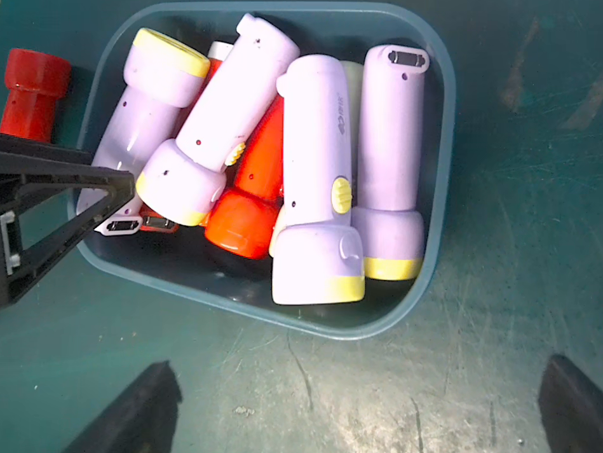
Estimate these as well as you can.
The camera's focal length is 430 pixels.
viewer distance to point (591, 247): 229 millimeters
viewer distance to point (74, 99): 403 millimeters
viewer distance to point (413, 135): 210 millimeters
viewer distance to point (35, 341): 398 millimeters
viewer distance to point (231, 440): 317 millimeters
viewer distance to point (471, 177): 256 millimeters
Euclidean point (413, 135)–point (349, 123): 37 millimeters
